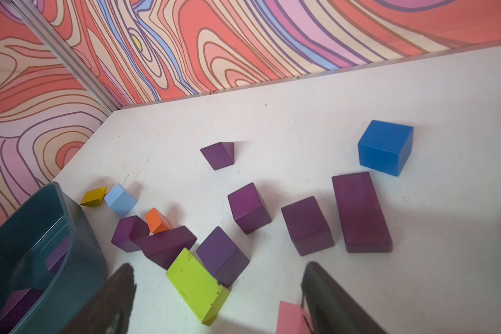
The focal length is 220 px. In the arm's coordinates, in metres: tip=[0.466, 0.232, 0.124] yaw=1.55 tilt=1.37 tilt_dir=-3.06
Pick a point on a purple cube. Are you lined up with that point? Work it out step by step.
Purple cube: at (309, 232)
Spot straight below the gripper: (275, 331)
Gap right in the image: about 0.038 m
Gap up in the image: about 0.054 m
Image right, in the arm's axes = (cos(yaw), sin(yaw)) = (cos(1.55), sin(1.55)) = (0.021, 1.000)
Image up, in the arm's axes = (-sin(yaw), cos(yaw)) = (-1.000, 0.021)
Move = gap right * image right + gap up * image up = 0.038 * (0.021, 1.000) + 0.054 * (-1.000, 0.021) = (-0.053, 0.039) m
Goal = tip + move = (0.466, 0.232) + (-0.053, 0.039) = (0.413, 0.271) m
Length of the move = sqrt((-0.053)^2 + 0.039^2) = 0.066 m
Lined up (within 0.02 m)? 0.066 >= 0.02, so no
